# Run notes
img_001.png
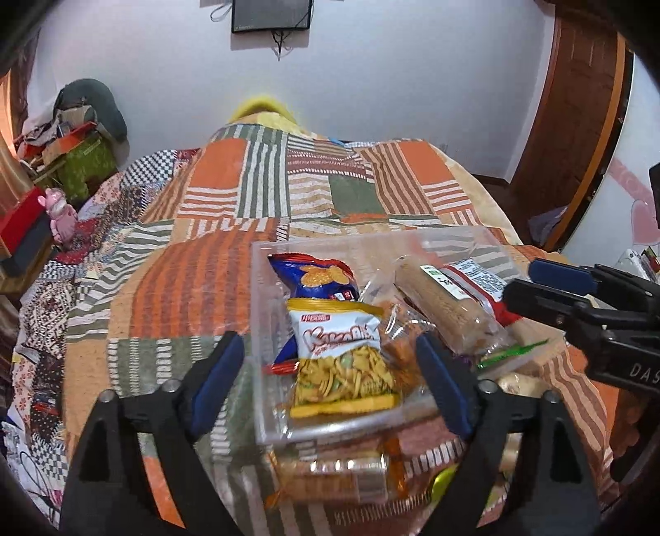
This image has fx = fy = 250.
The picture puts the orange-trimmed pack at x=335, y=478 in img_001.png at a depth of 0.13 meters.
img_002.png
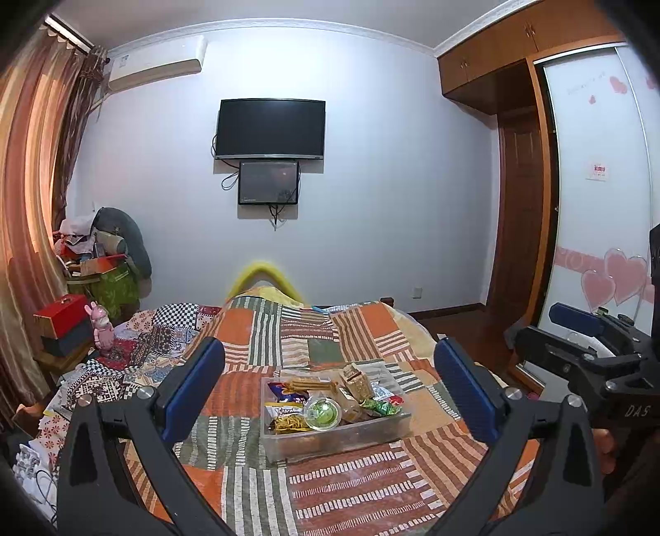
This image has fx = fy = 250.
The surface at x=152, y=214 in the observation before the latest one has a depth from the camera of 0.42 meters.
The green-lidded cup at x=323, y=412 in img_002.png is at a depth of 0.35 meters.
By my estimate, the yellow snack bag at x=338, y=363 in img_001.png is 0.15 meters from the camera.
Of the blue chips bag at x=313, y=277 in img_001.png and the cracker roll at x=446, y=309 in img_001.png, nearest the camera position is the cracker roll.
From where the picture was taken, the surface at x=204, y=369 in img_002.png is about 0.09 meters away.
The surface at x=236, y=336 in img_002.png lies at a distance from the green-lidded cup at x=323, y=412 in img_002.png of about 0.54 meters.
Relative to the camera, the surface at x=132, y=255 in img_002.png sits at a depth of 1.36 meters.
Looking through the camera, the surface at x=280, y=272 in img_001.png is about 0.21 meters away.
